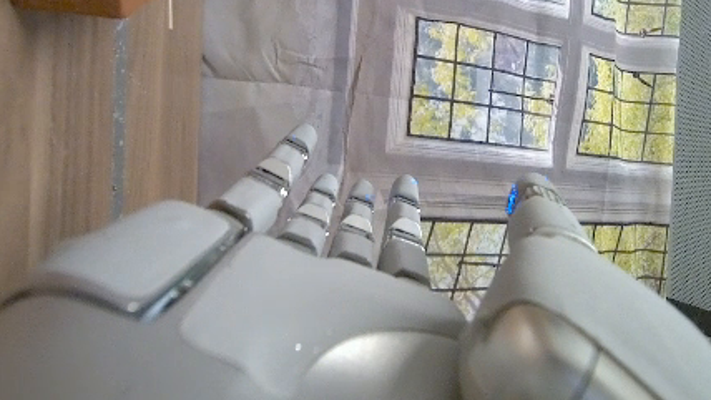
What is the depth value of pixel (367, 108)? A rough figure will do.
21 in

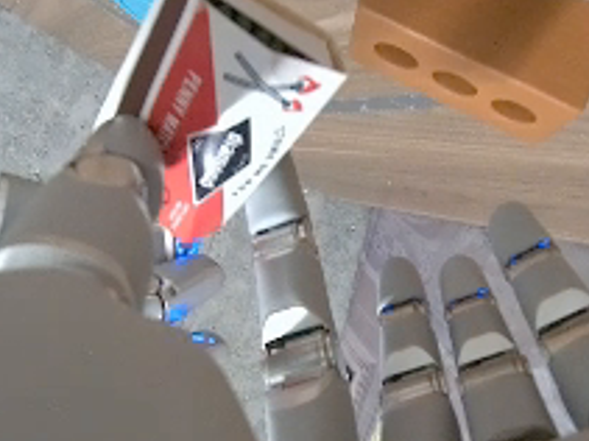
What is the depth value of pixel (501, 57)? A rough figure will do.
10 in

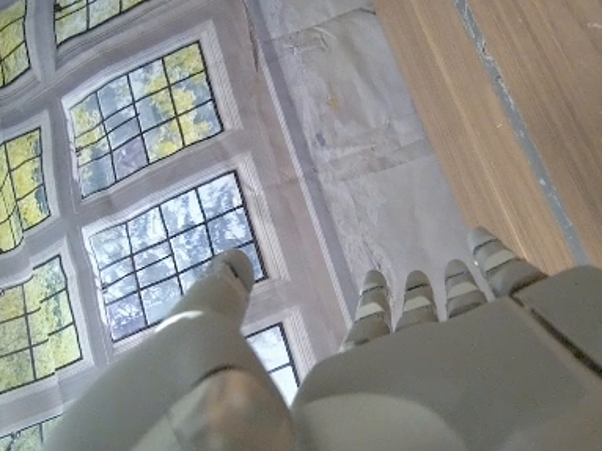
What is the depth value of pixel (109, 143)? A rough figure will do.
26 in

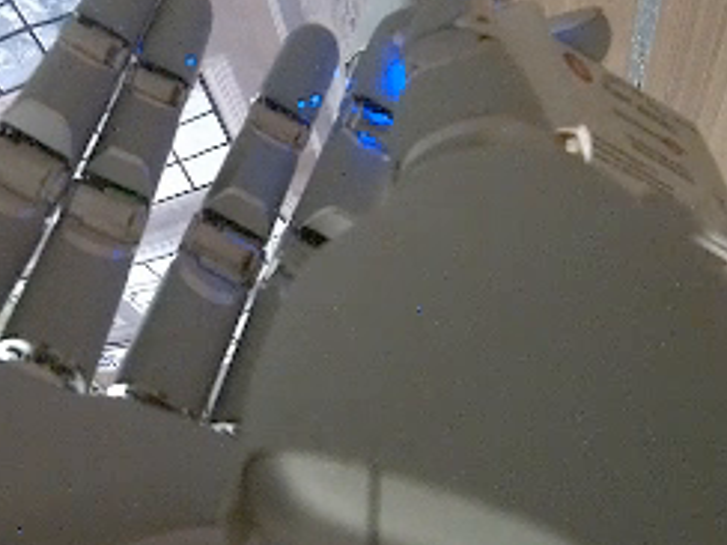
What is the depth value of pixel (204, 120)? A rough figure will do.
29 in

